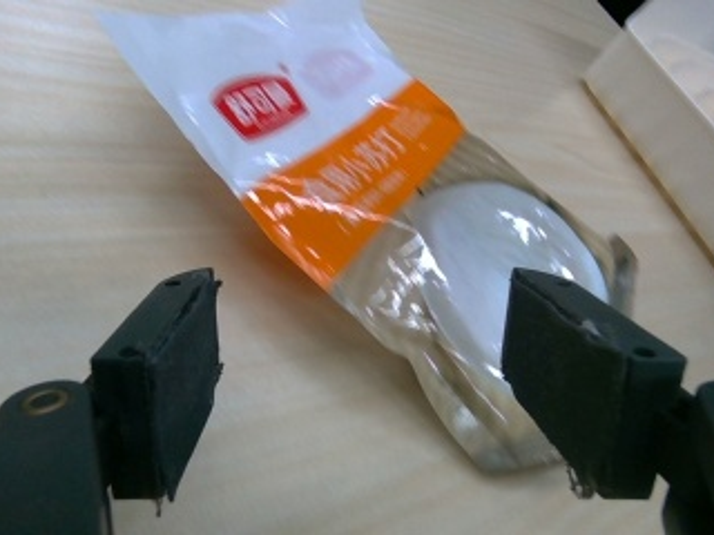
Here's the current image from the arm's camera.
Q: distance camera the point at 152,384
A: 6.3 centimetres
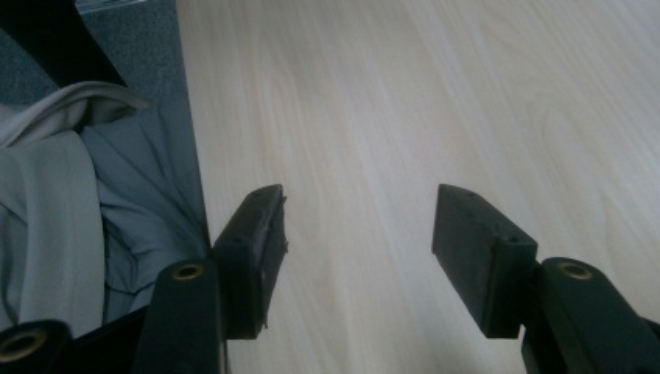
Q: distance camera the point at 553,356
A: 6.3 centimetres
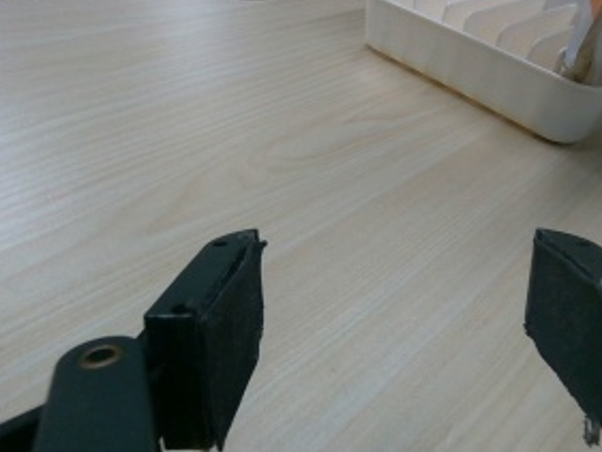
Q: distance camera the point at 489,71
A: 32.6 centimetres
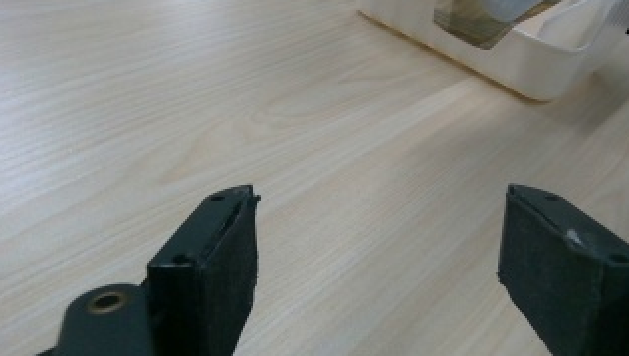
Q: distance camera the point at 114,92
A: 29.5 centimetres
